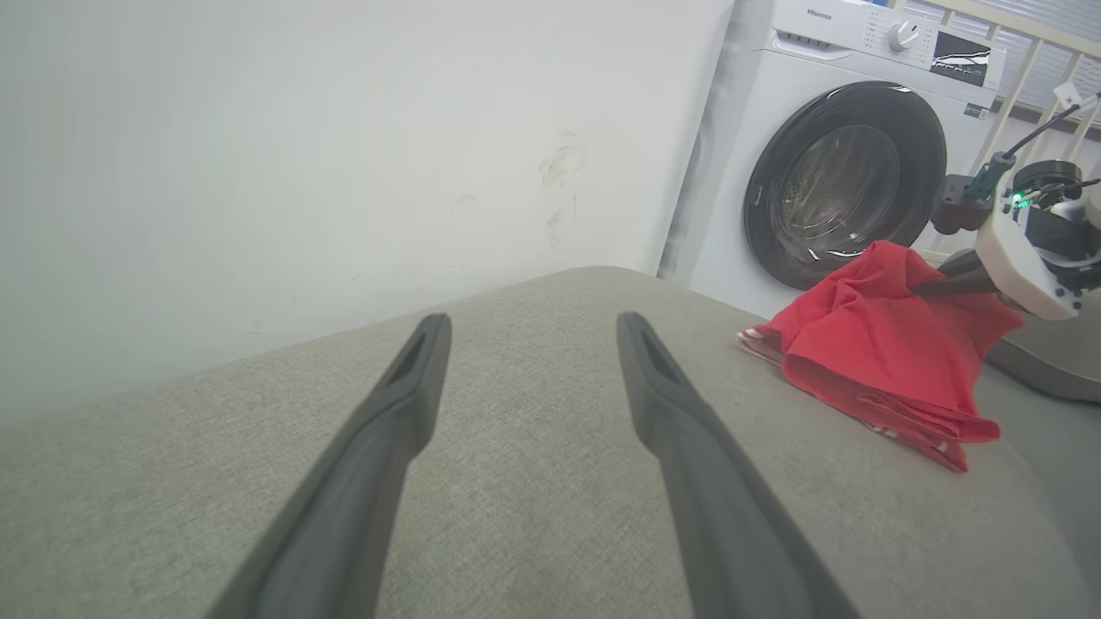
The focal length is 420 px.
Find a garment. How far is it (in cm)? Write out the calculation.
Location: (873, 346)
Endpoints: (852, 416), (932, 268)
Apparent size = sqrt((932 - 852)**2 + (416 - 268)**2) = 168 px
Physical size ~ 14.0 cm
Depth = focal length * physical size / apparent size = 420 * 14.0 / 168 = 35.0 cm
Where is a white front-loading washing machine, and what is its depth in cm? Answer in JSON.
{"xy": [854, 88], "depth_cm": 84.2}
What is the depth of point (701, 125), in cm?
101.5
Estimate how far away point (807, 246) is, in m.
1.034
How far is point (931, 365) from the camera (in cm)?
31.8
